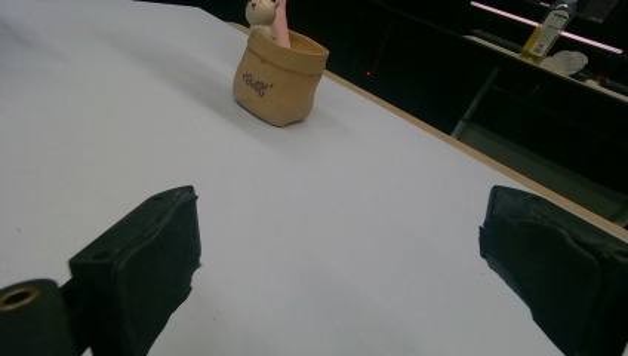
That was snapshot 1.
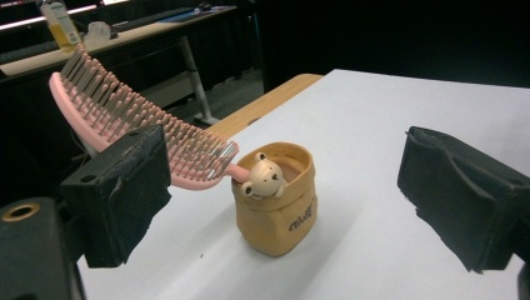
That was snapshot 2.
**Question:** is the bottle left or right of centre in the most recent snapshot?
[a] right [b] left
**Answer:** b

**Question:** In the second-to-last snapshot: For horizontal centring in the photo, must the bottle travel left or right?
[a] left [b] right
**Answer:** a

